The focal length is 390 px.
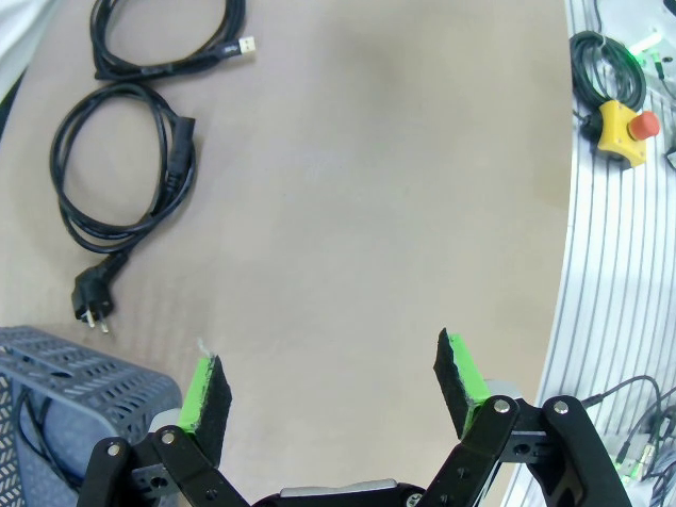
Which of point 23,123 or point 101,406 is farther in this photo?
point 23,123

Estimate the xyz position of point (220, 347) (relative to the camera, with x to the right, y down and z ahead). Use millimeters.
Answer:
(-95, 76, 297)

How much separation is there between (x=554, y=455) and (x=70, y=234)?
0.379 m

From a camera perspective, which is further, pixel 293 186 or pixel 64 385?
pixel 293 186

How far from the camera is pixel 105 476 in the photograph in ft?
0.239

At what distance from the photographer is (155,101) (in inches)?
11.62

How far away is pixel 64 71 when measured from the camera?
303mm

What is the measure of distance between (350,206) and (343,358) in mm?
122

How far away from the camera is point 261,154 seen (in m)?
0.307

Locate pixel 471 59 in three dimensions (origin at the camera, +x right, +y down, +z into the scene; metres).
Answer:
(0.125, -0.184, 0.319)

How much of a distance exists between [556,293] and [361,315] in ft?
0.589

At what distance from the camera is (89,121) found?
30.2 cm

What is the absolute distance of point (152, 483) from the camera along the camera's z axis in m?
0.085

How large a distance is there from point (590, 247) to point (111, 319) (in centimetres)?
58.4

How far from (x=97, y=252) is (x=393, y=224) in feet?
0.810

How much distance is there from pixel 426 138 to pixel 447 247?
94mm

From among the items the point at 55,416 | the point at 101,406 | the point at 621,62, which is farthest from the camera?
the point at 621,62

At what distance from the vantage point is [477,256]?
30.9 cm

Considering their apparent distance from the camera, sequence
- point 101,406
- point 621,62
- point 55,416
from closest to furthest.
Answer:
point 101,406 < point 55,416 < point 621,62

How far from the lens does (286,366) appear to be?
0.299m

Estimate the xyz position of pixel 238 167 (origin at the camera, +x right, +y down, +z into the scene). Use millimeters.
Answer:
(-81, -70, 305)

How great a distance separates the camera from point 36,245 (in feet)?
0.965

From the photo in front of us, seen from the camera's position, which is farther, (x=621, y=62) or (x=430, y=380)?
(x=621, y=62)
